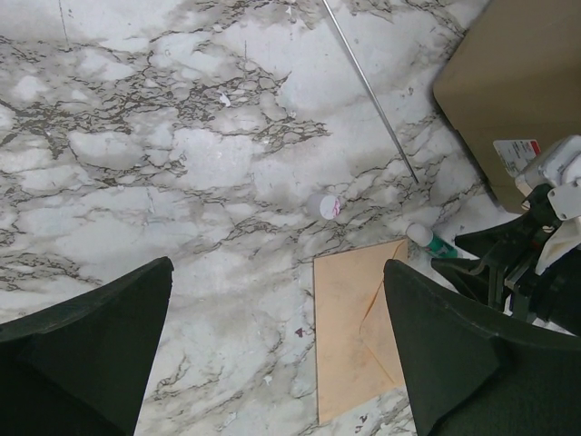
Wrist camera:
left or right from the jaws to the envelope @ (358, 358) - Right
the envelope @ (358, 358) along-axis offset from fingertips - 0.04 m
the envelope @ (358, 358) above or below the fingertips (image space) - Below
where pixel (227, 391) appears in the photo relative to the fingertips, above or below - Below
